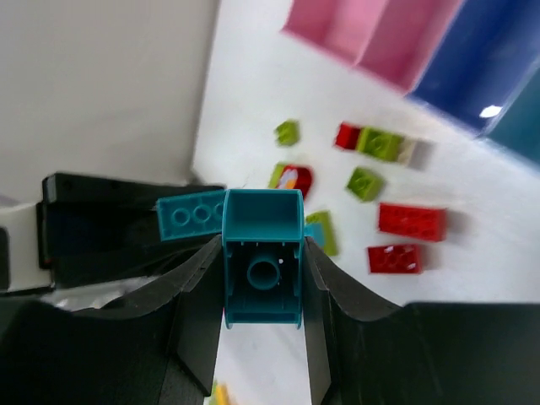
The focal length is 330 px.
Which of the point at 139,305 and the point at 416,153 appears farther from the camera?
the point at 416,153

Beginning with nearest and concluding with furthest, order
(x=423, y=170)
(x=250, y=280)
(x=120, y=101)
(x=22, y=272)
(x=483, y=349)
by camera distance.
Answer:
1. (x=483, y=349)
2. (x=250, y=280)
3. (x=22, y=272)
4. (x=423, y=170)
5. (x=120, y=101)

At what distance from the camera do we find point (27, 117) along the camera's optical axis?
65.4cm

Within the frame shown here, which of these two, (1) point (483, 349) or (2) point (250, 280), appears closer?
(1) point (483, 349)

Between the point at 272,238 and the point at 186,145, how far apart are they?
785 millimetres

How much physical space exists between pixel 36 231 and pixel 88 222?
32 mm

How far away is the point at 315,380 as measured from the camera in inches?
3.53

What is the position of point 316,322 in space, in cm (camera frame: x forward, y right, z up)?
(8.2, 1.0, -3.0)

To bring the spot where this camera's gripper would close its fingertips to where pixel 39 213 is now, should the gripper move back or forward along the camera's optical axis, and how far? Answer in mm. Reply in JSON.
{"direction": "forward", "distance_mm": 83}

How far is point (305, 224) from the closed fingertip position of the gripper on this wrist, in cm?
31.1

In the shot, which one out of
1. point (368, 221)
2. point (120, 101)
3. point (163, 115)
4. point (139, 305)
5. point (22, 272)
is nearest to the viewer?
point (139, 305)

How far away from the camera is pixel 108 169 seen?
2.561 ft

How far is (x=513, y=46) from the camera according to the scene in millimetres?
281

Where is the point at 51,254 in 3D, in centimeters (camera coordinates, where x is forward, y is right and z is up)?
(22.4, -15.4, -3.7)

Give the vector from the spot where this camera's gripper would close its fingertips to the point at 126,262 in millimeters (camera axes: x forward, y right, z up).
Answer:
(90, -104, -26)

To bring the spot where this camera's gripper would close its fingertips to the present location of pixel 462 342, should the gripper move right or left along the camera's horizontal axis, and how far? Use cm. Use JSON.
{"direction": "right", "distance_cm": 2.4}

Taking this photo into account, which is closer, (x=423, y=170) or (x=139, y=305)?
(x=139, y=305)

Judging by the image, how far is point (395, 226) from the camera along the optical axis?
33.6 centimetres

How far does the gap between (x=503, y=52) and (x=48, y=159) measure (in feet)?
2.654

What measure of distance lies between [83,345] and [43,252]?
0.761 ft

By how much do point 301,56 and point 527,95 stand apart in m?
0.345

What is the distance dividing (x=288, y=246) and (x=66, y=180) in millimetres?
186

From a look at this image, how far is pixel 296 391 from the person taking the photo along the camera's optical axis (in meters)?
0.521

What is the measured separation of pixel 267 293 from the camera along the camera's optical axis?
0.442ft

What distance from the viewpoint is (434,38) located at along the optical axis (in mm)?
335

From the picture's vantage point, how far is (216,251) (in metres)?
0.121

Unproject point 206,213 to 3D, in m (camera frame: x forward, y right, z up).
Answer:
(0.224, -0.048, -0.009)
